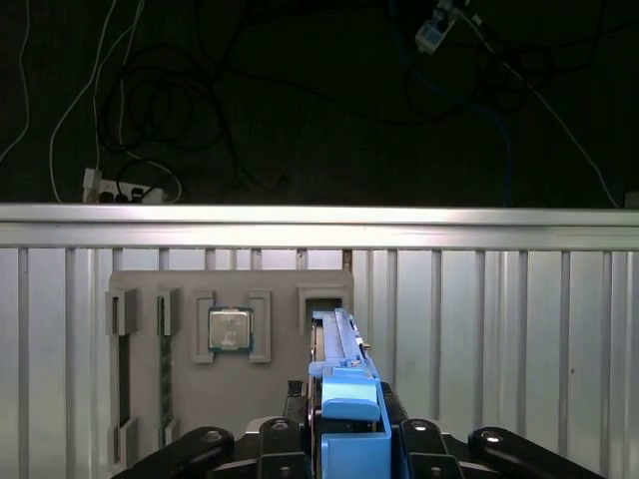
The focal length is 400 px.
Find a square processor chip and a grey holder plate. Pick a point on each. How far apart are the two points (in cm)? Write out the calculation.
Square processor chip: at (230, 328), depth: about 32.2 cm
Grey holder plate: at (189, 298), depth: about 32.9 cm
Offset in the image plane: about 4.3 cm
Depth offset = 32.9 - 32.2 = 0.7 cm
Straight-line distance = sqrt(offset in the image plane^2 + depth offset^2) = sqrt(4.3^2 + 0.7^2) = 4.4 cm
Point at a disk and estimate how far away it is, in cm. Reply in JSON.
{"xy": [340, 343], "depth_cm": 18.7}
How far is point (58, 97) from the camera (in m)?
1.154
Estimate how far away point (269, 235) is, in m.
0.344
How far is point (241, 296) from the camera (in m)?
0.330
